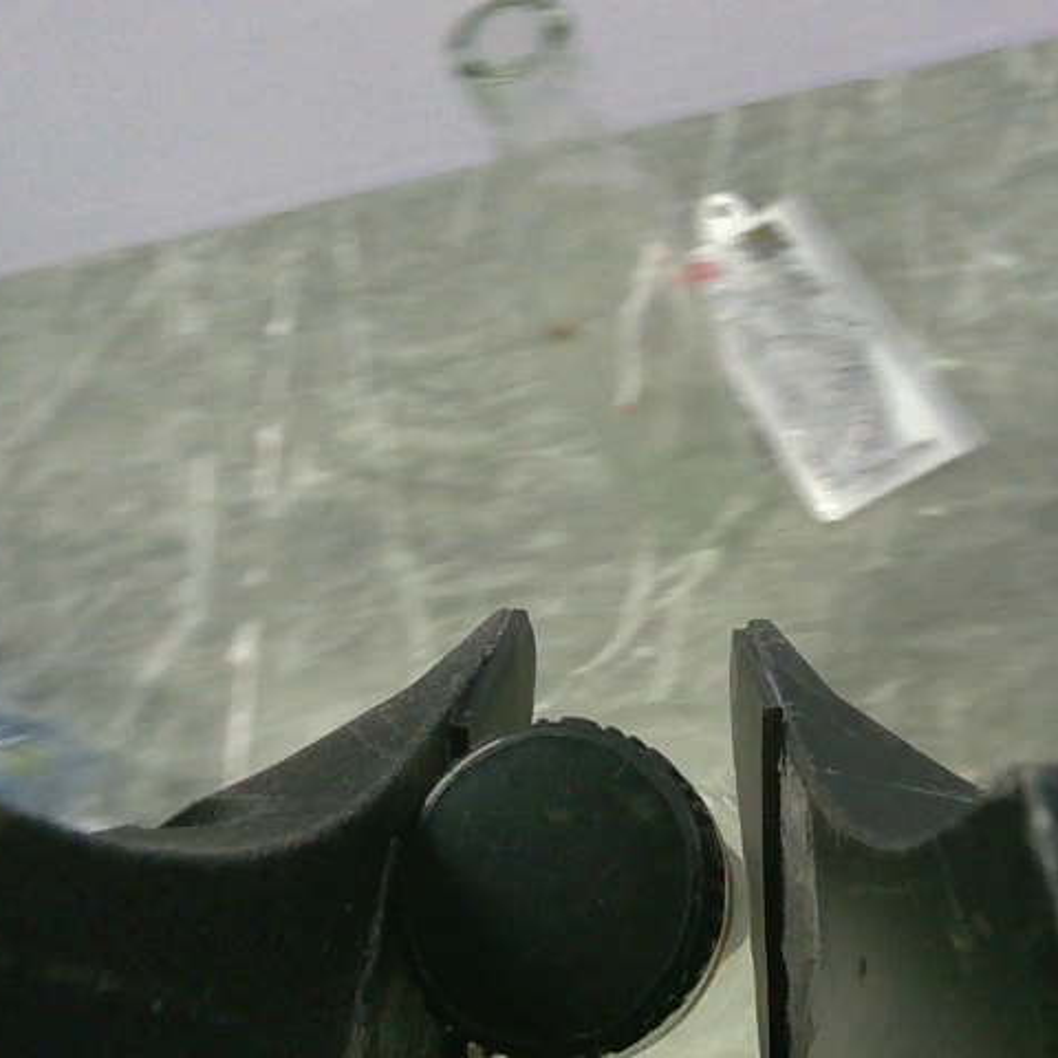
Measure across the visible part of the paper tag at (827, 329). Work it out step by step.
Actual size ~ 8.4 cm
Edge pixels: (735, 387), (877, 299)
Apparent size = sqrt((877 - 735)**2 + (387 - 299)**2) = 167 px
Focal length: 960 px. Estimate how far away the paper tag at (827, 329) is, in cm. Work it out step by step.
Distance from the camera = focal length * actual size / apparent size = 960 * 8.4 / 167 = 48.3 cm
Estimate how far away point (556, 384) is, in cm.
49.6
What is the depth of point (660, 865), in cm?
8.4
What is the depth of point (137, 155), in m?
0.553
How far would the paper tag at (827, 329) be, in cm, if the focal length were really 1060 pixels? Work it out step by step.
Distance from the camera = focal length * actual size / apparent size = 1060 * 8.4 / 167 = 53.3 cm
